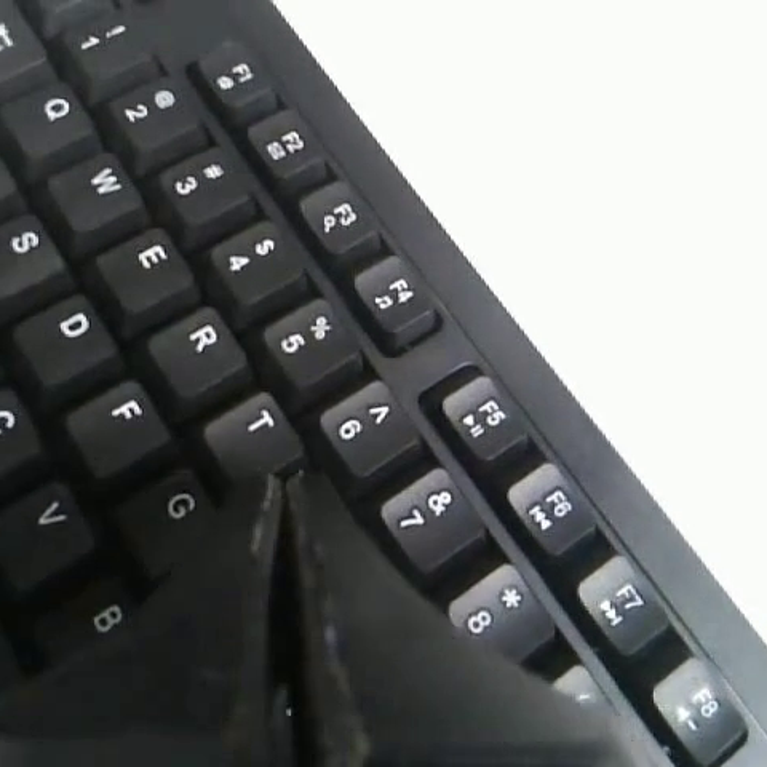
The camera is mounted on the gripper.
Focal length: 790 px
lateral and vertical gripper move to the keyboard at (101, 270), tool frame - Left by 33 mm, then up by 37 mm.
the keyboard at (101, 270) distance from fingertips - 64 mm.
